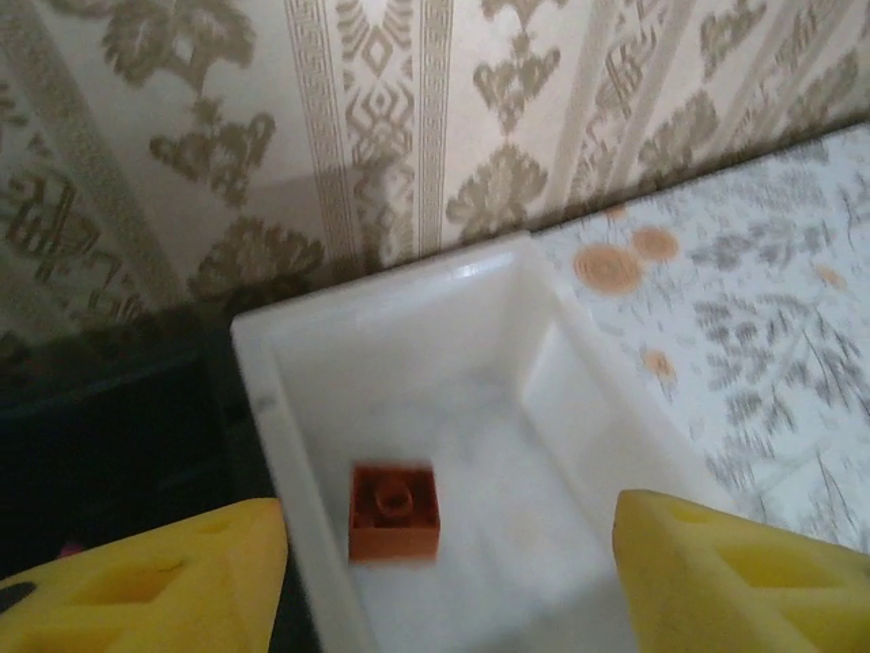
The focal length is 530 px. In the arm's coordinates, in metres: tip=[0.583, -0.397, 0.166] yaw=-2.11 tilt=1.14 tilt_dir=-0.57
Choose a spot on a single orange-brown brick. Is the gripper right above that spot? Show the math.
Single orange-brown brick: at (394, 510)
Going straight down, the gripper lands at: (428, 643)
Offset right in the image ~ -0.014 m
Offset up in the image ~ 0.036 m
Image right, in the arm's axes = (cos(yaw), sin(yaw)) = (cos(-2.11), sin(-2.11)) = (-0.513, -0.858)
Image up, in the arm's axes = (-sin(yaw), cos(yaw)) = (0.858, -0.513)
Move = offset right * image right + offset up * image up = -0.014 * (-0.513, -0.858) + 0.036 * (0.858, -0.513) = (0.038, -0.006) m
Target = tip + move = (0.583, -0.397) + (0.038, -0.006) = (0.621, -0.403) m
Distance to move = sqrt(0.038**2 + (-0.006)**2) = 0.038 m
Lined up (within 0.02 m)? 0.038 >= 0.02, so no
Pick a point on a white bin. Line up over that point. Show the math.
White bin: at (408, 306)
Going straight down, the gripper lands at: (428, 643)
Offset right in the image ~ -0.011 m
Offset up in the image ~ 0.102 m
Image right, in the arm's axes = (cos(yaw), sin(yaw)) = (cos(-2.11), sin(-2.11)) = (-0.513, -0.858)
Image up, in the arm's axes = (-sin(yaw), cos(yaw)) = (0.858, -0.513)
Move = offset right * image right + offset up * image up = -0.011 * (-0.513, -0.858) + 0.102 * (0.858, -0.513) = (0.093, -0.043) m
Target = tip + move = (0.583, -0.397) + (0.093, -0.043) = (0.676, -0.440) m
Distance to move = sqrt(0.093**2 + (-0.043)**2) = 0.102 m
Lined up already (within 0.02 m)? 0.102 >= 0.02, so no
